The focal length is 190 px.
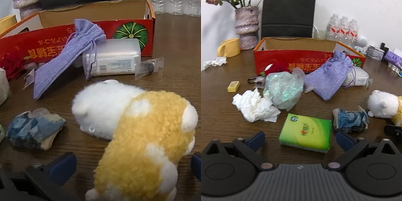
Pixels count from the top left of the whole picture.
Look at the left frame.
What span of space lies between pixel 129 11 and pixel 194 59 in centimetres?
25.9

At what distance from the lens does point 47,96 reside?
0.865 feet

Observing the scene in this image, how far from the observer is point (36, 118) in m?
0.188

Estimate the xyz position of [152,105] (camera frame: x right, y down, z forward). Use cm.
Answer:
(3.8, 0.4, 13.3)

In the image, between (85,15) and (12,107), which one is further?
(85,15)

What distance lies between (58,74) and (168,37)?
27.8 cm

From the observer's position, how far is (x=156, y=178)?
0.095m

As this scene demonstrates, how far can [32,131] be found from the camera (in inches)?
7.13

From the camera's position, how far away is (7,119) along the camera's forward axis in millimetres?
240

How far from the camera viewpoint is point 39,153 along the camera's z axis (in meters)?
0.187

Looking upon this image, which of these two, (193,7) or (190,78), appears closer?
(190,78)

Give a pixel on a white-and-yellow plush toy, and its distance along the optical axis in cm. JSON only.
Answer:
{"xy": [141, 130], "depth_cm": 12.1}

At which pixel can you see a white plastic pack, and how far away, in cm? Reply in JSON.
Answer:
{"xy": [113, 60], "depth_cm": 25.7}

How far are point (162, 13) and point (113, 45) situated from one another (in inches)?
16.99

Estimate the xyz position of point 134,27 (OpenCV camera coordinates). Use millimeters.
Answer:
(51, -119, 283)

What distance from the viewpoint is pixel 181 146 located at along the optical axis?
122mm

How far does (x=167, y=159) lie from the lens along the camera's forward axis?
0.346 ft

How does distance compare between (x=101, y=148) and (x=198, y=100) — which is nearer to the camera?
(x=101, y=148)

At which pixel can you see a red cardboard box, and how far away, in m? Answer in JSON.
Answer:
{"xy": [54, 40], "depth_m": 0.319}

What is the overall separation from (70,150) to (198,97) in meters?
0.172
